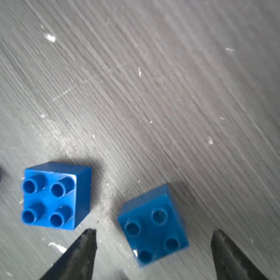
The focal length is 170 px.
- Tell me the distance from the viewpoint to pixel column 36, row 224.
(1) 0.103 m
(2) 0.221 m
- 1
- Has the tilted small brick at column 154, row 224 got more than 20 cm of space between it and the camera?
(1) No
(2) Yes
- 1
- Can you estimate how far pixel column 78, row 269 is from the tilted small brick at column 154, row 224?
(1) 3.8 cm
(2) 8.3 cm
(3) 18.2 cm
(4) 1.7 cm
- 1
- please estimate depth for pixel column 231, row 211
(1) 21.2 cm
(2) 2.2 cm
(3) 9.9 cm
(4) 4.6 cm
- 3
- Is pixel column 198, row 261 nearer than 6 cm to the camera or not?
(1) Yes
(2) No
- 2
